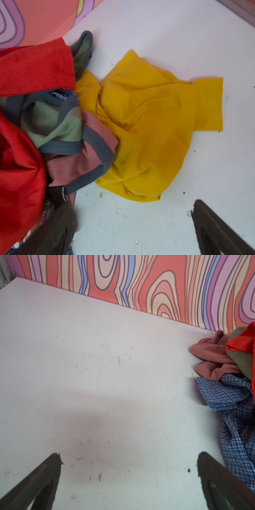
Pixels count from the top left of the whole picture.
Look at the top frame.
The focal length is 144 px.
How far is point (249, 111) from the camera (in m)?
0.183
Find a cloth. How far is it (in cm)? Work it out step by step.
Location: (151, 122)
Edge pixels: (122, 196), (161, 68)
Size in pixels = √((161 - 122)² + (196 - 68)²) = 134 px
Real size ≈ 18.9 cm
Depth = focal length · real size / size in pixels = 144 · 18.9 / 134 = 20.3 cm
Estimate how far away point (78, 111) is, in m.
0.195
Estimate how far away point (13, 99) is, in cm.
19.0
